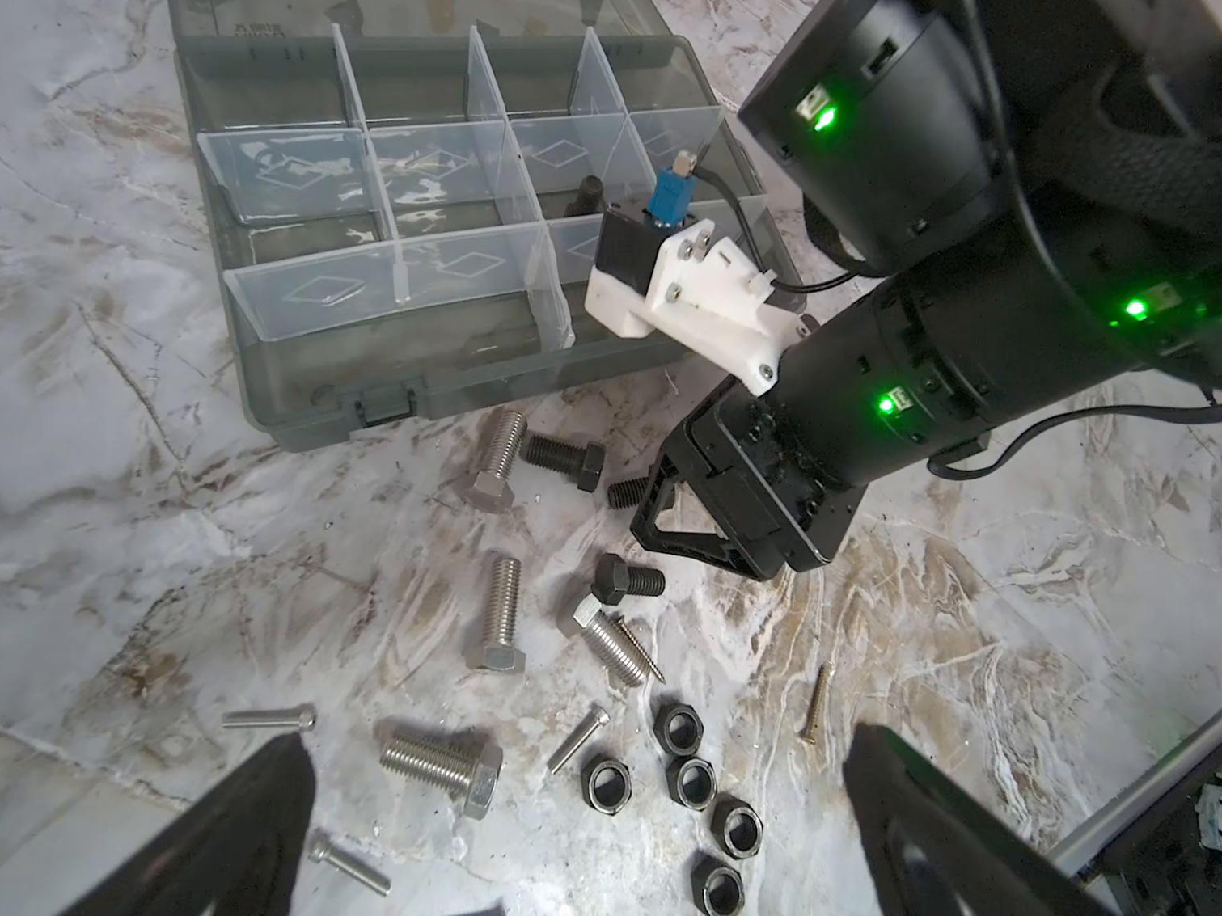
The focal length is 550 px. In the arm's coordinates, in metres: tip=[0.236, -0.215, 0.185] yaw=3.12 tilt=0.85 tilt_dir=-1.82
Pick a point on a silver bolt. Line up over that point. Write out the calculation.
Silver bolt: pixel (596, 719)
Where the gripper would land: (479, 713)
Gap right in the picture ≈ 0.054 m
Gap up in the picture ≈ -0.003 m
Picture right, in the arm's axes = (cos(yaw), sin(yaw)) = (cos(3.12), sin(3.12)) = (-1.000, 0.022)
Picture up, in the arm's axes = (-sin(yaw), cos(yaw)) = (-0.022, -1.000)
Move = gap right × picture right + gap up × picture up = 0.054 × (-1.000, 0.022) + (-0.003) × (-0.022, -1.000) = (-0.054, 0.004) m
Target = tip + move = (0.236, -0.215) + (-0.054, 0.004) = (0.182, -0.211) m
Distance to move = √((-0.054)² + 0.004²) = 0.054 m
Lined up already (within 0.02 m)? 0.054 ≥ 0.02, so no
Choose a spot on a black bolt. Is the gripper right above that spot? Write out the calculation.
Black bolt: pixel (580, 462)
Where the gripper would land: (479, 713)
Gap right in the picture ≈ 0.044 m
Gap up in the picture ≈ 0.113 m
Picture right, in the arm's axes = (cos(yaw), sin(yaw)) = (cos(3.12), sin(3.12)) = (-1.000, 0.022)
Picture up, in the arm's axes = (-sin(yaw), cos(yaw)) = (-0.022, -1.000)
Move = gap right × picture right + gap up × picture up = 0.044 × (-1.000, 0.022) + 0.113 × (-0.022, -1.000) = (-0.046, -0.112) m
Target = tip + move = (0.236, -0.215) + (-0.046, -0.112) = (0.190, -0.327) m
Distance to move = √((-0.046)² + (-0.112)²) = 0.121 m
Lined up (within 0.02 m)? 0.121 ≥ 0.02, so no
